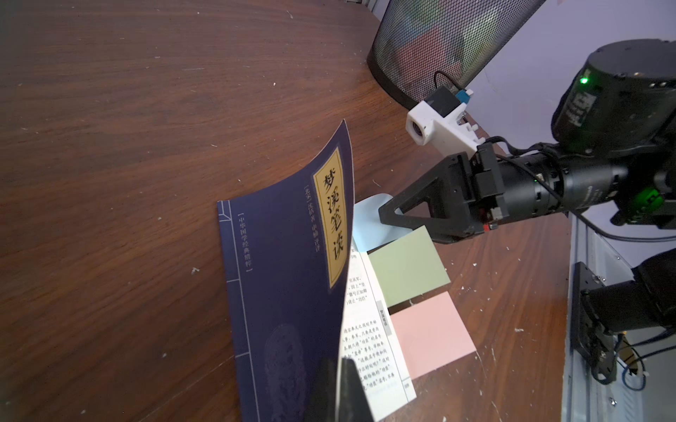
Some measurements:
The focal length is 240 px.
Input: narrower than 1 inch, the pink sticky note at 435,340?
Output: no
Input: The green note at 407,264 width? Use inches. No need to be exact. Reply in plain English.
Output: roughly 2 inches
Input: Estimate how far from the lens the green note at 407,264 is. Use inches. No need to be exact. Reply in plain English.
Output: The green note at 407,264 sits about 9 inches away.
